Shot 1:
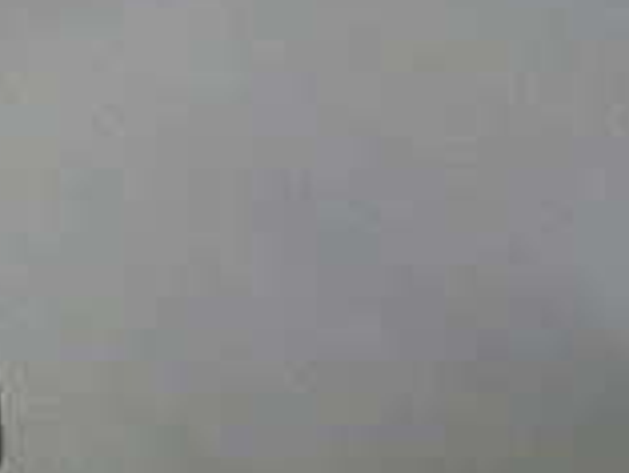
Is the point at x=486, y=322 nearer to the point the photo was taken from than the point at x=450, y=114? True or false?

True

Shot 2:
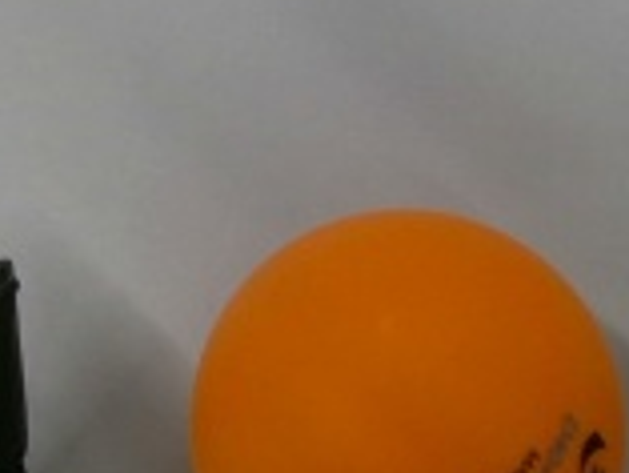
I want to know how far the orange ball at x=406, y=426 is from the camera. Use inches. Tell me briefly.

Approximately 2.6 inches.

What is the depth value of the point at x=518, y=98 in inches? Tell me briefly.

About 4.6 inches.

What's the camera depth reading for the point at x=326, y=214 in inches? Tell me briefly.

I'd estimate 4.4 inches.

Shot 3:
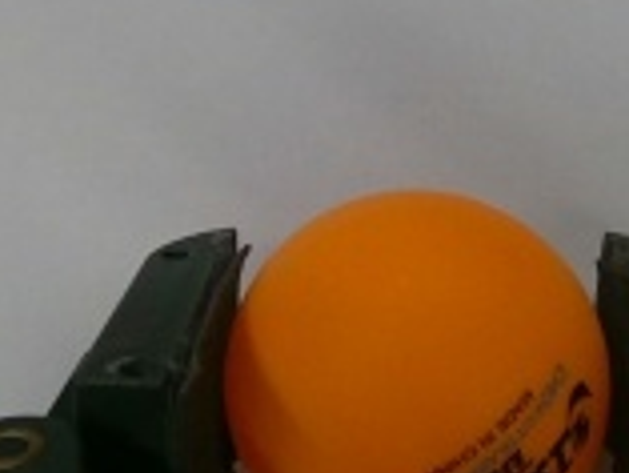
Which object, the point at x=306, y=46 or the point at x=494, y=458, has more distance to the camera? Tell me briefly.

The point at x=306, y=46 is the more distant one.

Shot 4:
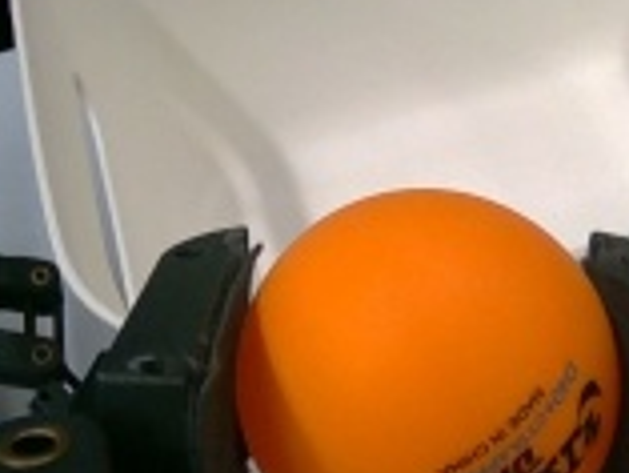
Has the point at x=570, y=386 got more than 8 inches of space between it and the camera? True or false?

False

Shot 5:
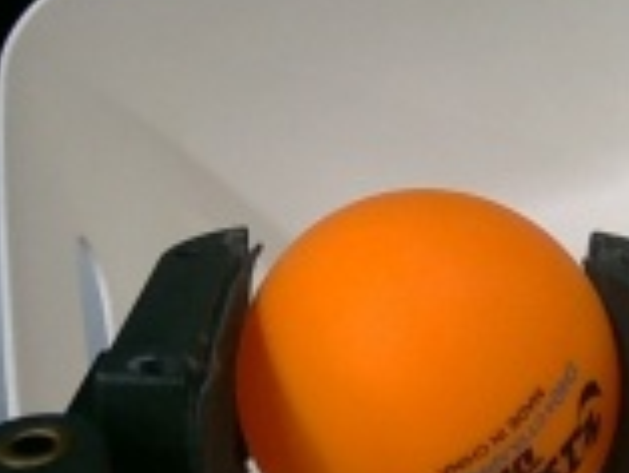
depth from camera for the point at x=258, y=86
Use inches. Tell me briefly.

10.2 inches.

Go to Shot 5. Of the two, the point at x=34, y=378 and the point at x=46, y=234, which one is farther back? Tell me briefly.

The point at x=46, y=234 is more distant.

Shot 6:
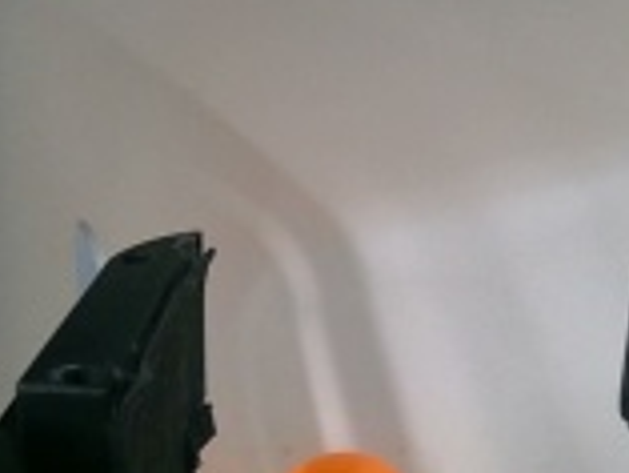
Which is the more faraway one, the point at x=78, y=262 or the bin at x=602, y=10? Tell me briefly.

Farther: the bin at x=602, y=10

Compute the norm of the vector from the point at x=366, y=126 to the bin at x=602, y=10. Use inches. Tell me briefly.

Somewhere around 2.8 inches.

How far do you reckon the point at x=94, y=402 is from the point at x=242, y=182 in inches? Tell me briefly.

Somewhere around 7.2 inches.

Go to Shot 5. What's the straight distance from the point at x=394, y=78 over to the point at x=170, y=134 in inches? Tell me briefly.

Approximately 2.8 inches.

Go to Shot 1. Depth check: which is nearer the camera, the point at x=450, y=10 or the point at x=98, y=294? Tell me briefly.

It looks like the point at x=98, y=294 is nearer.

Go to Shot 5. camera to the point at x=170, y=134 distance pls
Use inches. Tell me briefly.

It's roughly 10.2 inches from the lens.

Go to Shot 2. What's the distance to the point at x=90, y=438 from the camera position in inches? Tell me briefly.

That's 4.0 inches.

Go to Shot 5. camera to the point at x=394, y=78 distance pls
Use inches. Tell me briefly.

I'd estimate 10.8 inches.

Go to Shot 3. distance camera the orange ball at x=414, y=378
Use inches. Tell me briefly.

2.9 inches.

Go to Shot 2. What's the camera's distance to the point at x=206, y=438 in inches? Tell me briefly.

3.1 inches from the camera.

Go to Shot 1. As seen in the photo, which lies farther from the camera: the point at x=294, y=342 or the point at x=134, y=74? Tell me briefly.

My answer is the point at x=134, y=74.

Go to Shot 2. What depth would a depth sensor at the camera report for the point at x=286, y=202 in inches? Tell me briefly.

Around 4.4 inches.

